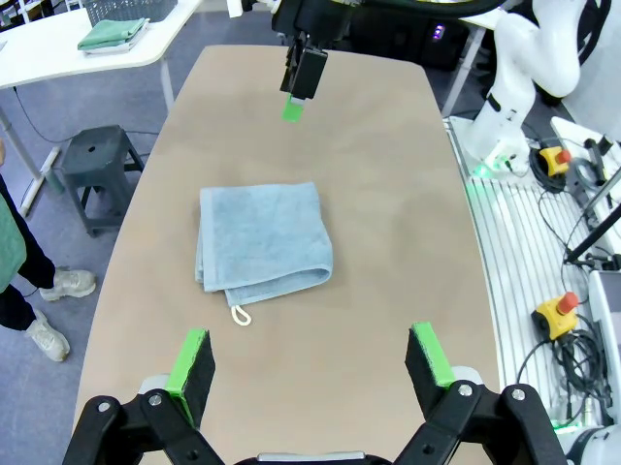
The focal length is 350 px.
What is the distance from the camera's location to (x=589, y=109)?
7.252ft

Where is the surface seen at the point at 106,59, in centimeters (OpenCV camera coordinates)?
(-58.6, -51.7, 80.2)

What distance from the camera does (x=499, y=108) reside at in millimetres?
732

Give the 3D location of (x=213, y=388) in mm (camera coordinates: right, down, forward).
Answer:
(-122, 191, 410)

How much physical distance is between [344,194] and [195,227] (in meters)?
0.25

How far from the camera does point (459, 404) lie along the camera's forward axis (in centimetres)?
9.0

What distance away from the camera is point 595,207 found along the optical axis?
0.80m

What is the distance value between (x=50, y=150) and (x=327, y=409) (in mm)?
2291

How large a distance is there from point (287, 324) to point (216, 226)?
0.19 meters

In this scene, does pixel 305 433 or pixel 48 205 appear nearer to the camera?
pixel 305 433

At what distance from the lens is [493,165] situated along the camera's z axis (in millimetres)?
837

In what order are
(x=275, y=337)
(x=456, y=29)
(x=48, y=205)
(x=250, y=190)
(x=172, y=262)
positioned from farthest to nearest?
(x=456, y=29) > (x=48, y=205) > (x=250, y=190) > (x=172, y=262) > (x=275, y=337)

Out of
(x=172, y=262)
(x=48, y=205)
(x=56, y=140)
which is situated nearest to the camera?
(x=172, y=262)

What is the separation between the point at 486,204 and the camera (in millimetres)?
801

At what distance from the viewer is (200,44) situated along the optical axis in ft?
8.12

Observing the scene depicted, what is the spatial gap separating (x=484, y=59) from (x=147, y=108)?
2.72 metres

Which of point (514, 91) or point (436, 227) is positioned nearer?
point (436, 227)

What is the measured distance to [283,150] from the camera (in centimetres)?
63.5

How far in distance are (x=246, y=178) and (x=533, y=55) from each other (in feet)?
2.13

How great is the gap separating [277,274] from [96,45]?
0.89 meters

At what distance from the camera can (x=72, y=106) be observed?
2001mm

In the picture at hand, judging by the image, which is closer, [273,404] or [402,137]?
[273,404]

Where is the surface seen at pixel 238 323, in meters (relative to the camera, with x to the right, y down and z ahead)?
(-0.096, 0.113, 0.459)
